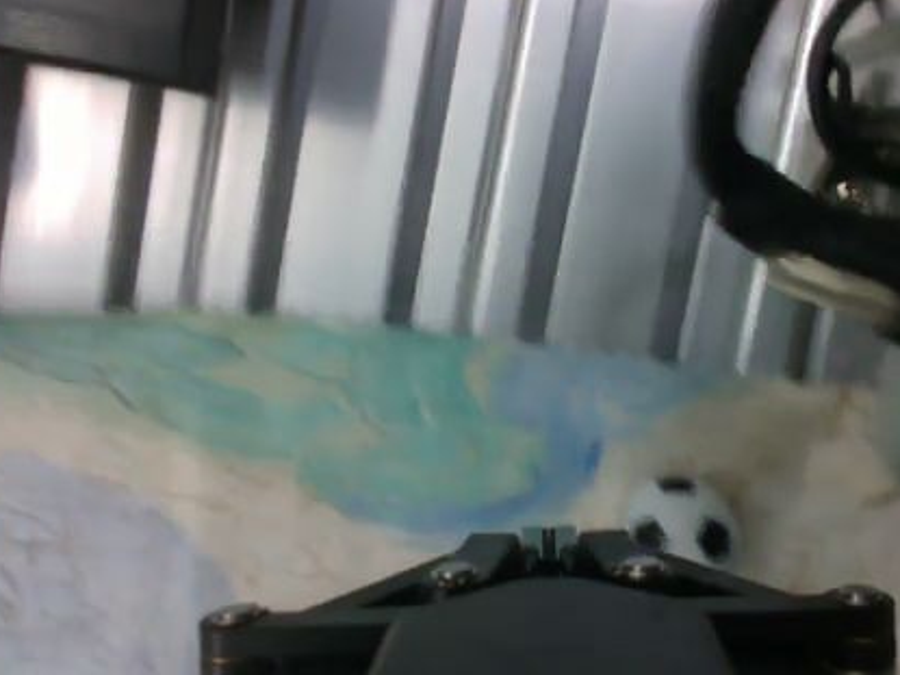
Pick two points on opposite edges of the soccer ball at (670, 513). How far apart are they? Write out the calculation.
Actual size: about 3.0 cm
Opposite edges: (632, 503), (738, 533)
Size in the image = sqrt((738 - 632)^2 + (533 - 503)^2) = 110 px
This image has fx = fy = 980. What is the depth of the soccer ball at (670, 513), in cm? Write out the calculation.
Depth = focal length * actual size / size in the image = 980 * 3.0 / 110 = 26.7 cm
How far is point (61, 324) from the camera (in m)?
0.278
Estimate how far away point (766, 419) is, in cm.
28.6
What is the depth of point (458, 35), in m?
0.277
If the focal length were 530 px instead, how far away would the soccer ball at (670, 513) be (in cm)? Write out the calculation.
Depth = focal length * actual size / size in the image = 530 * 3.0 / 110 = 14.5 cm
